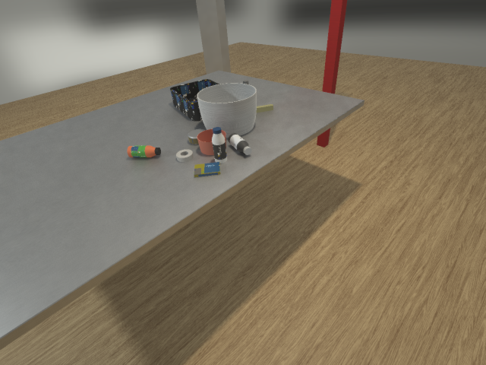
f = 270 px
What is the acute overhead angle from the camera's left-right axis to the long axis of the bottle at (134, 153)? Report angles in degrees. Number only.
6
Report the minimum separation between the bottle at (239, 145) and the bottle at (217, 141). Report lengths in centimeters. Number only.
5.0
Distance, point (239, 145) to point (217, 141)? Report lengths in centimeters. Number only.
10.6
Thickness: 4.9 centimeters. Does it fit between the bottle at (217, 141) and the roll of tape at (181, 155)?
yes
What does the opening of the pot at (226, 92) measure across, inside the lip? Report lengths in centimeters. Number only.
25.0
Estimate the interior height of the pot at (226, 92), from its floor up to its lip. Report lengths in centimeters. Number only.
15.7
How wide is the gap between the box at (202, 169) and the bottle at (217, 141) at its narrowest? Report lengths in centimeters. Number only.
0.9
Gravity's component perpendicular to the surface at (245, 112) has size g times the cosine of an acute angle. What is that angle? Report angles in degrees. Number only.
87
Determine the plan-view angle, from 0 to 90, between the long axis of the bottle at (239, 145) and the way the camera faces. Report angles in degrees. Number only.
25
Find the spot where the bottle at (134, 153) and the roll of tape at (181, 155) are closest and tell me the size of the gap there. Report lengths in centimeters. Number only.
7.3
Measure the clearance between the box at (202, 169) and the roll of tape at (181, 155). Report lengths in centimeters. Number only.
5.7
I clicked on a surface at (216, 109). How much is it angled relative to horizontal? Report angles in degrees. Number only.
89
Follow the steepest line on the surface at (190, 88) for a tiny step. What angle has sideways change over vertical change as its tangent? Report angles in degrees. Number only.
0
